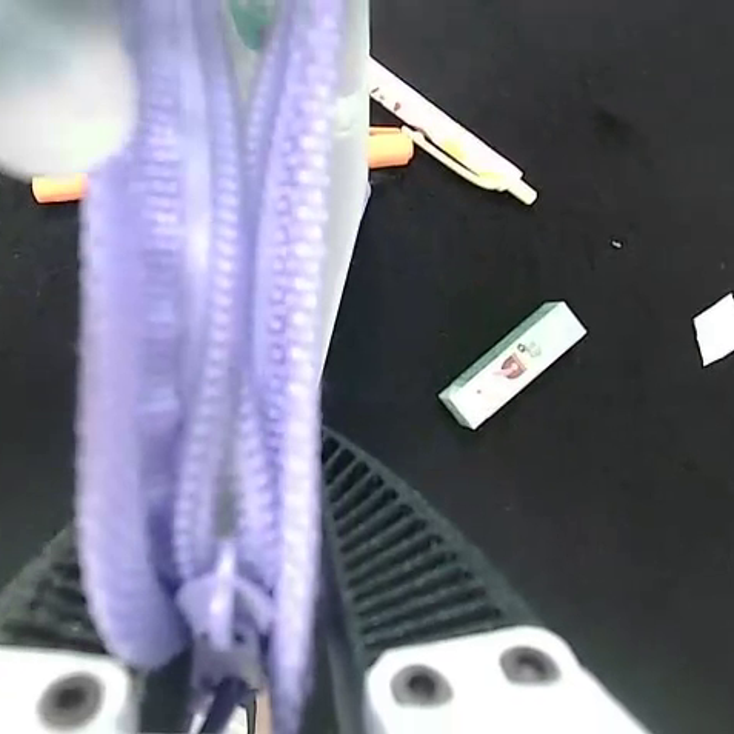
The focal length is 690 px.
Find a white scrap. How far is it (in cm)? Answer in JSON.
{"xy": [722, 326], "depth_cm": 29.5}
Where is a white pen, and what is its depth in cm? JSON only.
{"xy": [448, 139], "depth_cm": 27.5}
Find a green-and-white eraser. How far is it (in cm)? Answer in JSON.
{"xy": [514, 365], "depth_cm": 27.7}
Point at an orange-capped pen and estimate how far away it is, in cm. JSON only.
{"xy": [382, 150], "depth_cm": 27.5}
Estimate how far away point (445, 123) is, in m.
0.275
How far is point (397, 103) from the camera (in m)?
0.274
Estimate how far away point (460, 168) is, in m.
0.279
